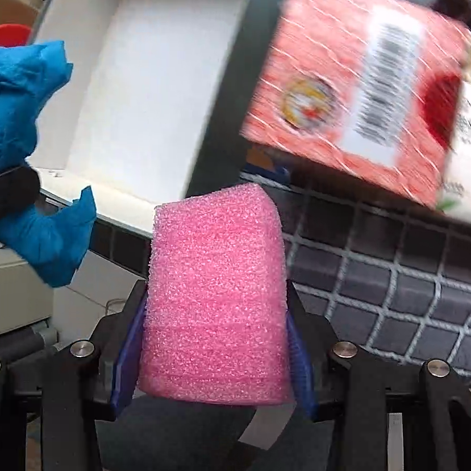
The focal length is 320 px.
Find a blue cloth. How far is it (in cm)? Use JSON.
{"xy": [21, 78], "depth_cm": 13.8}
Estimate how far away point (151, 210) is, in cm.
29.0
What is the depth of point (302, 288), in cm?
25.4
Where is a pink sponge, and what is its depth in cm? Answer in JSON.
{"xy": [214, 322], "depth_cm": 8.7}
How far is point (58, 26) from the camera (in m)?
0.269
